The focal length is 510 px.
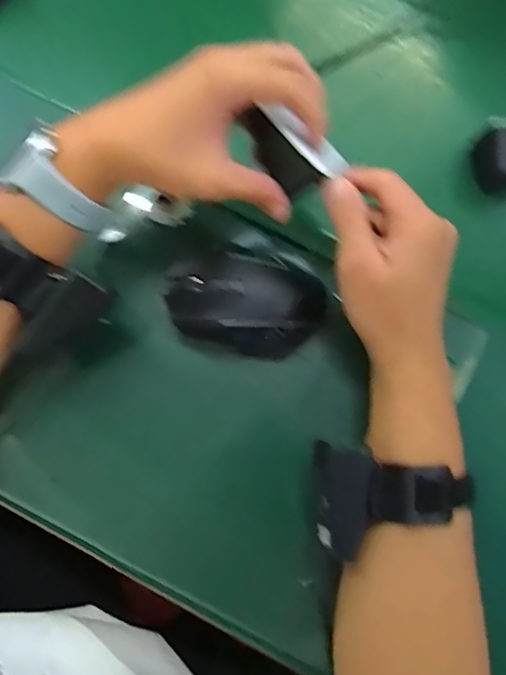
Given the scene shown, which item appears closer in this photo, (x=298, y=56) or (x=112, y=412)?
(x=298, y=56)

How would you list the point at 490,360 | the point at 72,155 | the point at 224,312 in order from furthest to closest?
the point at 490,360, the point at 224,312, the point at 72,155

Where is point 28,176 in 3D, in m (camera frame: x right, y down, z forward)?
(-0.132, -0.095, 0.300)

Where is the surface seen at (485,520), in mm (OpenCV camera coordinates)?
(272, 215, 599)

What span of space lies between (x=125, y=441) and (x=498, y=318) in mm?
365

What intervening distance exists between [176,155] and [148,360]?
10.32 inches

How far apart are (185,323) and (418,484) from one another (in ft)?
0.62

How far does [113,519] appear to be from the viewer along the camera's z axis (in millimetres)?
484

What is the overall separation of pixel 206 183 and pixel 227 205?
3.44 inches

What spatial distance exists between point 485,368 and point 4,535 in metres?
0.67

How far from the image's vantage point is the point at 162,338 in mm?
524

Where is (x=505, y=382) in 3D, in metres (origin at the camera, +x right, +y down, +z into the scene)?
(0.365, 0.065, 0.737)

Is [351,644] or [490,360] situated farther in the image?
[490,360]

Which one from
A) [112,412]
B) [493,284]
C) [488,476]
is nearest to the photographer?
[493,284]

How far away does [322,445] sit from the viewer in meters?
0.32

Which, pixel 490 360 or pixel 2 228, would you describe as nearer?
pixel 2 228

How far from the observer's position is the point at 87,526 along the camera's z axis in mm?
484

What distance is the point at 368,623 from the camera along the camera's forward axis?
30.5 cm

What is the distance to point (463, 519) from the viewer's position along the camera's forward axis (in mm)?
313

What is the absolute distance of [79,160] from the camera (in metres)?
0.30

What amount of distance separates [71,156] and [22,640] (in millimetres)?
327

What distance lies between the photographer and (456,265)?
0.47 m

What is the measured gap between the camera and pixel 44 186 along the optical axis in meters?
0.31
